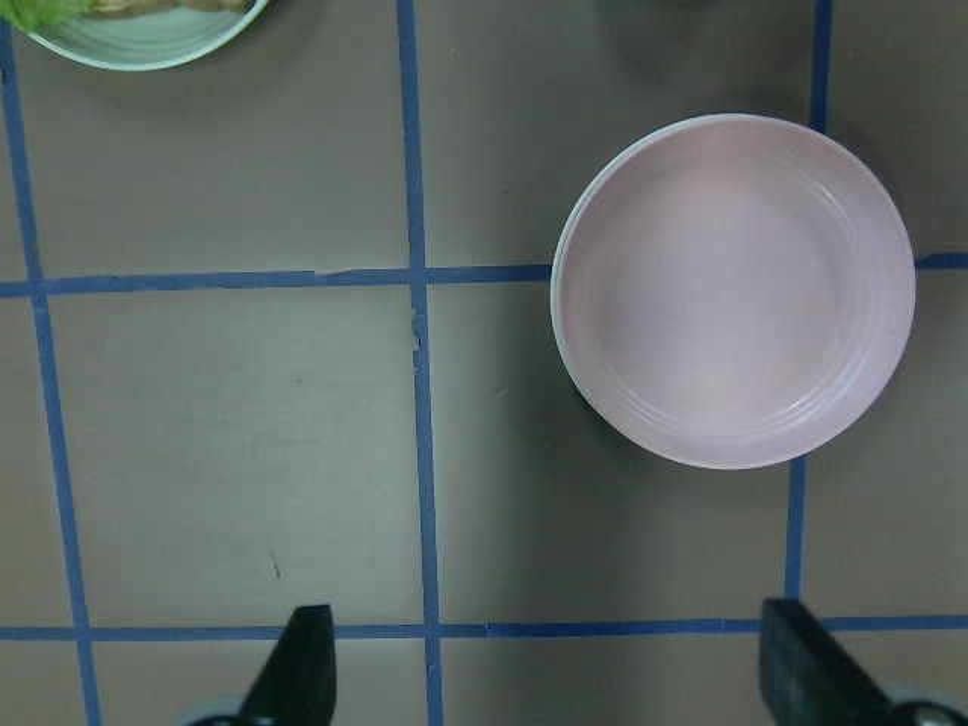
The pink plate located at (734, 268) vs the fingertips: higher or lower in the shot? Higher.
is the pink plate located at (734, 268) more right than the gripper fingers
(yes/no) Yes.
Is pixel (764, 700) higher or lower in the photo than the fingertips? Lower.
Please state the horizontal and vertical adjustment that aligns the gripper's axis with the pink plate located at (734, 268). Right by 13.8 cm and up by 8.8 cm.
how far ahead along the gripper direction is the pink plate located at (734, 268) 27.8 cm.
